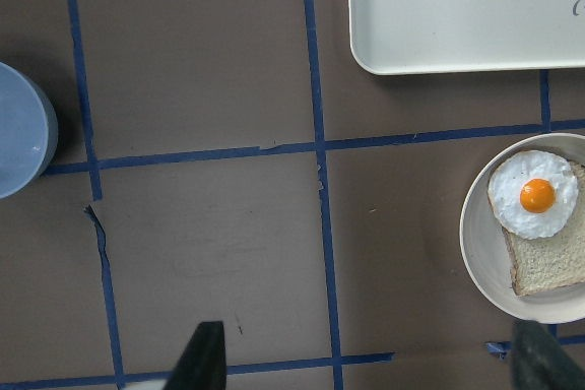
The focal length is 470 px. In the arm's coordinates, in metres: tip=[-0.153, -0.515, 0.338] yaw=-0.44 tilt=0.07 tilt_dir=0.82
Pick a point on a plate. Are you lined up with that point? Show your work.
Plate: pixel (567, 304)
Where the gripper would land: (335, 202)
Gap right in the image ≈ 0.243 m
Gap up in the image ≈ -0.111 m
Image right, in the arm's axes = (cos(yaw), sin(yaw)) = (cos(-0.44), sin(-0.44)) = (0.905, -0.426)
Image up, in the arm's axes = (-sin(yaw), cos(yaw)) = (0.426, 0.905)
Move = gap right × image right + gap up × image up = 0.243 × (0.905, -0.426) + (-0.111) × (0.426, 0.905) = (0.173, -0.204) m
New position = tip + move = (-0.153, -0.515) + (0.173, -0.204) = (0.020, -0.719) m
Distance to move = √(0.173² + (-0.204)²) = 0.267 m
Lined up (within 0.02 m)? 0.267 ≥ 0.02, so no
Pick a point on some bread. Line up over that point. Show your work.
Bread: pixel (567, 258)
Where the gripper would land: (335, 202)
Gap right in the image ≈ 0.241 m
Gap up in the image ≈ -0.060 m
Image right, in the arm's axes = (cos(yaw), sin(yaw)) = (cos(-0.44), sin(-0.44)) = (0.905, -0.426)
Image up, in the arm's axes = (-sin(yaw), cos(yaw)) = (0.426, 0.905)
Move = gap right × image right + gap up × image up = 0.241 × (0.905, -0.426) + (-0.060) × (0.426, 0.905) = (0.193, -0.157) m
New position = tip + move = (-0.153, -0.515) + (0.193, -0.157) = (0.040, -0.672) m
Distance to move = √(0.193² + (-0.157)²) = 0.249 m
Lined up before moving (within 0.02 m)? 0.249 ≥ 0.02, so no
